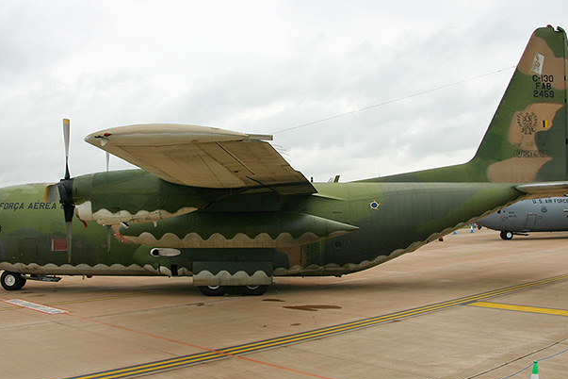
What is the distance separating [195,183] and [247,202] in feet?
8.12

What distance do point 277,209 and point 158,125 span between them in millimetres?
6602

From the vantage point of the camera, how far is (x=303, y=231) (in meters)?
15.3

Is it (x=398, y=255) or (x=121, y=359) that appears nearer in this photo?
(x=121, y=359)

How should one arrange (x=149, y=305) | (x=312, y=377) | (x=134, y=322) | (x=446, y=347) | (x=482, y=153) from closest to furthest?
1. (x=312, y=377)
2. (x=446, y=347)
3. (x=134, y=322)
4. (x=149, y=305)
5. (x=482, y=153)

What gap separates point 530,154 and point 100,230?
583 inches

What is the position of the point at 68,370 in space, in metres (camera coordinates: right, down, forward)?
(-3.53, 2.97, 8.47)

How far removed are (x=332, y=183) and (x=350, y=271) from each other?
3137 millimetres

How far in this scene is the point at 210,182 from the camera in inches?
533

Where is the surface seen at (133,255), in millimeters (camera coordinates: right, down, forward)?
(-4923, 2176, 16928)

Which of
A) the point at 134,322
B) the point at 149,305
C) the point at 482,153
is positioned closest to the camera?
the point at 134,322

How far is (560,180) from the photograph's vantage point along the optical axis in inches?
686

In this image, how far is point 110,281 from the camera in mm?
21846

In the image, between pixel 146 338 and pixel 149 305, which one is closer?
pixel 146 338

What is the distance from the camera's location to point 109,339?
420 inches

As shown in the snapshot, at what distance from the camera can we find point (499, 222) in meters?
39.3

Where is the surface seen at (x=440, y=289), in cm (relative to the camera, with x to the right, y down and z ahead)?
(516, 331, 1678)

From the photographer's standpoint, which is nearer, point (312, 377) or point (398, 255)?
point (312, 377)

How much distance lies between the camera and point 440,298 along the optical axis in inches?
592

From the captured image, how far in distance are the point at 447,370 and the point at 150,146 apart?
6680 millimetres

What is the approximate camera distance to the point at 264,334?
35.7 feet

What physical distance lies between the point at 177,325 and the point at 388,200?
813 centimetres

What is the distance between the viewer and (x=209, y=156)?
441 inches
